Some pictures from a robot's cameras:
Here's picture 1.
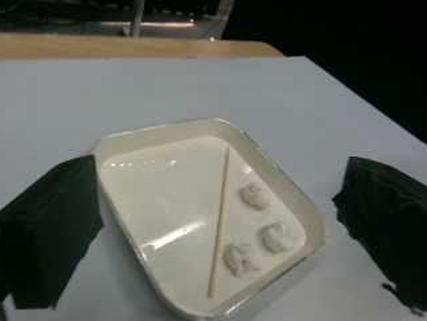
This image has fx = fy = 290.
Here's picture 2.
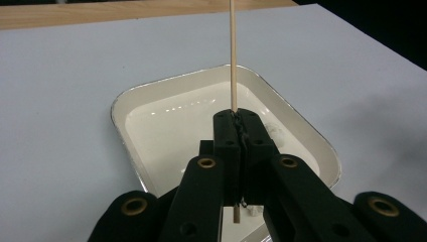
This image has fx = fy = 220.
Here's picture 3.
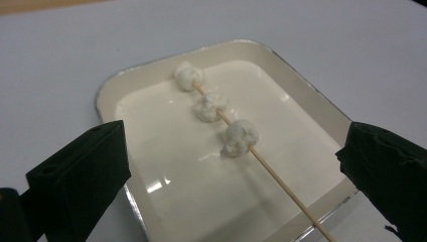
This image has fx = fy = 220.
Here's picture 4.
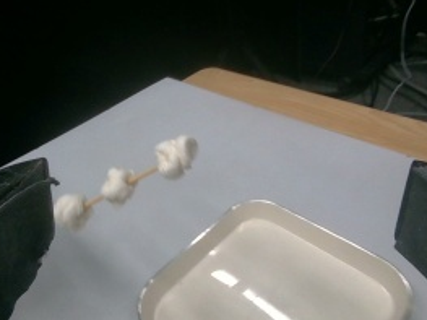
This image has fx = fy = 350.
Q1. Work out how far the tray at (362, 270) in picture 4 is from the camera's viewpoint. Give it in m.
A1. 0.27 m

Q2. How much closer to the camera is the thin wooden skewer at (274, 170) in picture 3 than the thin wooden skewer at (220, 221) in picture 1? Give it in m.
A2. 0.08 m

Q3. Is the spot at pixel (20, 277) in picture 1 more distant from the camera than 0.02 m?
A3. yes

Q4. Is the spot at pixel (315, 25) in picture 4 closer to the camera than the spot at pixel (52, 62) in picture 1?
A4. no

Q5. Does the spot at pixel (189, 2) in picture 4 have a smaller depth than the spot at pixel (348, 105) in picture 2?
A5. no

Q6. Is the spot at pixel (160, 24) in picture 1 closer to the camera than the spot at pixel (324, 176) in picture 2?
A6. no

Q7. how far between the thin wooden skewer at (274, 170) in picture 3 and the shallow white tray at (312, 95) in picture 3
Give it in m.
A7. 0.07 m

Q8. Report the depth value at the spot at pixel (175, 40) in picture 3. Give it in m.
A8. 0.22 m

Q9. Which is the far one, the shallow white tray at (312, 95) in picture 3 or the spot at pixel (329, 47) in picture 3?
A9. the spot at pixel (329, 47) in picture 3

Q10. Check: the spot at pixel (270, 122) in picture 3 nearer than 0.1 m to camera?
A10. no

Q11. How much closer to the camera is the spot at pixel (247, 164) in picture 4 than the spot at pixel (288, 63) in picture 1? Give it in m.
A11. 0.12 m

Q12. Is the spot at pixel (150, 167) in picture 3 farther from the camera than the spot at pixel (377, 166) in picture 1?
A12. yes

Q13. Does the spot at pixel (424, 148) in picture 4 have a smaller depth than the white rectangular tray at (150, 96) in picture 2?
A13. no

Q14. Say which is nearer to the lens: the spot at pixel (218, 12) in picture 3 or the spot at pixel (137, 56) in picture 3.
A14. the spot at pixel (137, 56) in picture 3

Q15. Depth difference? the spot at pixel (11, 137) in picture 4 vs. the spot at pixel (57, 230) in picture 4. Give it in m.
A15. 0.44 m

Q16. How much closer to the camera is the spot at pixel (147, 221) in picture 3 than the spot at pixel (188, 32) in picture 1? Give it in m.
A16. 1.91 m

